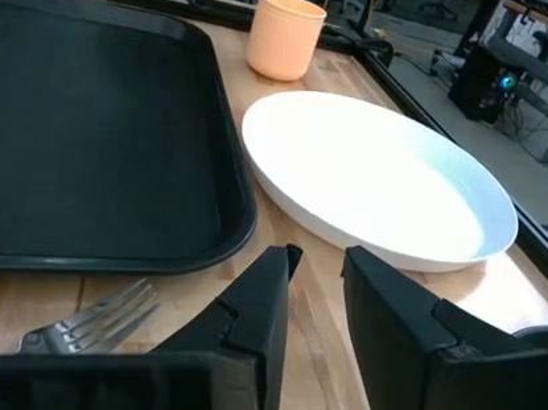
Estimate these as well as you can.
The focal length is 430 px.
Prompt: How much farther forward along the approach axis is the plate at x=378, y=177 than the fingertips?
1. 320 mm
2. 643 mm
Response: 1

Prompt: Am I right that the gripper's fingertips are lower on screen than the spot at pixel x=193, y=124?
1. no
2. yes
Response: 2

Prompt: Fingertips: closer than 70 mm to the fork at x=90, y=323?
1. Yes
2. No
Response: 2

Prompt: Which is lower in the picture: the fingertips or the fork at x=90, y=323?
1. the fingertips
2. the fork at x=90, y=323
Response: 2

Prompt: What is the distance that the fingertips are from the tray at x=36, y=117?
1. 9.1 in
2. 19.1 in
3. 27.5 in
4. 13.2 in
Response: 4

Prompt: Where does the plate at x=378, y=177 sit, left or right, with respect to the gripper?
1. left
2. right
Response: 2

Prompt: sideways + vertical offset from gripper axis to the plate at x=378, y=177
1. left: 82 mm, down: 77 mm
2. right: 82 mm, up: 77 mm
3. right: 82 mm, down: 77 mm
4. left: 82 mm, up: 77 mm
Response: 3

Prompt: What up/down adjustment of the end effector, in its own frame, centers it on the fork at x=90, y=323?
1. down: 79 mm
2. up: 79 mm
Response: 1

